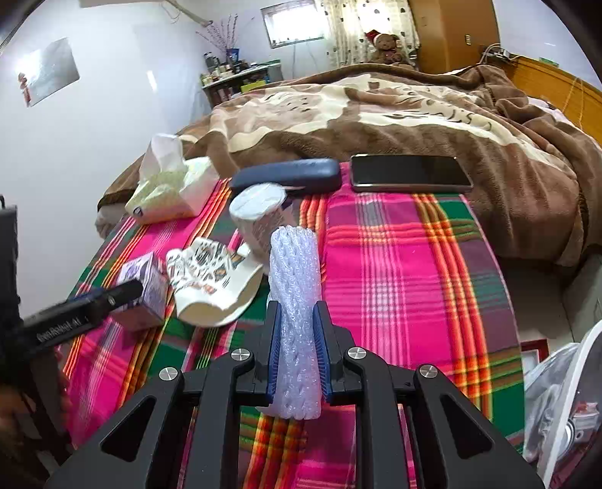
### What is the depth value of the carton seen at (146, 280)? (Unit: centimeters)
18.1 centimeters.

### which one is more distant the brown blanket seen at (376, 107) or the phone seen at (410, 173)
The brown blanket lies farther out.

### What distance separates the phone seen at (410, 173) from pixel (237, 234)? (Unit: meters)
It's about 0.218 meters.

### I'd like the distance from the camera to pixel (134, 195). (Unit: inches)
Roughly 11.9 inches.

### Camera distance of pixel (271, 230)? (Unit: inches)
Estimated at 7.6 inches.

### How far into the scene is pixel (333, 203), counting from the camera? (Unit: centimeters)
I'd say 25.5 centimeters.

